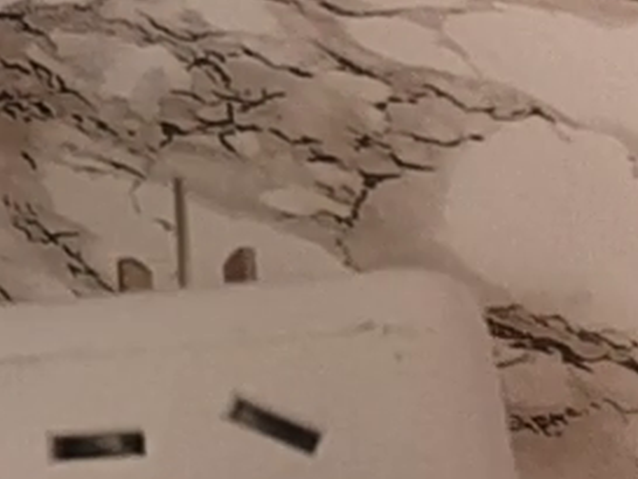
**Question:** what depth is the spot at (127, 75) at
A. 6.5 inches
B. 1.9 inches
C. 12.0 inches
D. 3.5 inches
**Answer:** A.

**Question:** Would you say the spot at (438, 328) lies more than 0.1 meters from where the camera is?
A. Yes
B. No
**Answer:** B.

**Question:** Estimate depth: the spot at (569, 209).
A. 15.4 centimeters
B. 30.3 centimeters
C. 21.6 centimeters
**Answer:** A.

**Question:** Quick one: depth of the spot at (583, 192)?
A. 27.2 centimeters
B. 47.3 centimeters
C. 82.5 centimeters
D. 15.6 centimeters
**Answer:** D.

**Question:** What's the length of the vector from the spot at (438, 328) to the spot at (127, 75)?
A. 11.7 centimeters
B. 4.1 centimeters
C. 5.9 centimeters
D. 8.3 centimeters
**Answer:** A.

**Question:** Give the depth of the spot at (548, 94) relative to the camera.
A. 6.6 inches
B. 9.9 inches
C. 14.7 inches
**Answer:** A.

